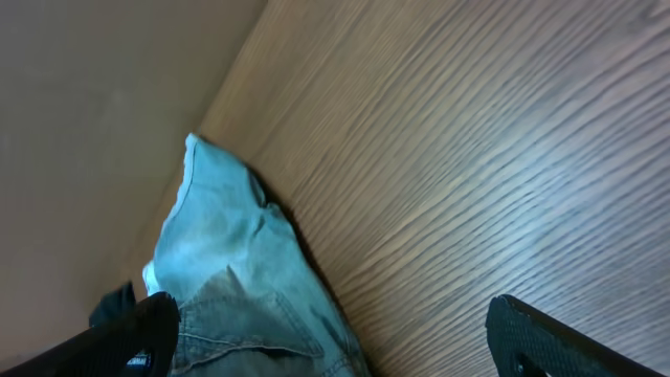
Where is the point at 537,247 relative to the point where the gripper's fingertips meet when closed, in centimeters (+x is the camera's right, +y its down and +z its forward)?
(14.4, 0.7, 14.1)

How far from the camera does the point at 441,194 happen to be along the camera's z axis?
0.938 ft

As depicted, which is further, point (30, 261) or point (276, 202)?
point (30, 261)

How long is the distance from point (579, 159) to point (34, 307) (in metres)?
1.009

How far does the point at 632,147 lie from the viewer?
0.206 meters

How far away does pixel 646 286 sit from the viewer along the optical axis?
19.7cm

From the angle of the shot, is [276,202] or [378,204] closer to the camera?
[378,204]

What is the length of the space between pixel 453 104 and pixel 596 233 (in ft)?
0.453

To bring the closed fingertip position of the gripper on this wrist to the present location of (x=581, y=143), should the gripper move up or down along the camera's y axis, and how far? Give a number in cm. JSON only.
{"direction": "up", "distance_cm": 6.3}

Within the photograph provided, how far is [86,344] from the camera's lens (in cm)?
6.3

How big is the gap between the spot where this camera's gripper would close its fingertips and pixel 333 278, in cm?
27.1

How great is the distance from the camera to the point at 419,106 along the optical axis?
305mm

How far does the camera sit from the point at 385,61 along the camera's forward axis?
0.334m

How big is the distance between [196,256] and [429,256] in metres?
0.288

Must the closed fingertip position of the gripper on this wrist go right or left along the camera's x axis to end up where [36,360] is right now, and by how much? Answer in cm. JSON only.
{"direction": "left", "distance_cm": 5.1}

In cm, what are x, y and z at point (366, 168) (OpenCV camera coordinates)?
(3.5, -1.9, 34.0)

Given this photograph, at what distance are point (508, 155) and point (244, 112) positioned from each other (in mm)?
363

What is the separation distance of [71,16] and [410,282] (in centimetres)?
47.0

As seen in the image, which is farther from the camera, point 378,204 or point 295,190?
point 295,190

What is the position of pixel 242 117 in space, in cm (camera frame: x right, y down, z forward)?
(-13.1, -10.1, 49.7)

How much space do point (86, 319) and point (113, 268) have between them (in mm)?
253

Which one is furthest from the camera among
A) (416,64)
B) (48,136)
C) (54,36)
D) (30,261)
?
(30,261)

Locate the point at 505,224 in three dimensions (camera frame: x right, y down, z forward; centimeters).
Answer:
(12.9, 2.8, 25.1)

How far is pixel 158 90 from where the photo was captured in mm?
509

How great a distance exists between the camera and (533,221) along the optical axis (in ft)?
0.782

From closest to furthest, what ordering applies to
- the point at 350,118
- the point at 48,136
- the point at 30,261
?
the point at 350,118, the point at 48,136, the point at 30,261

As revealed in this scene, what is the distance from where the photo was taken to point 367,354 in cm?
32.3
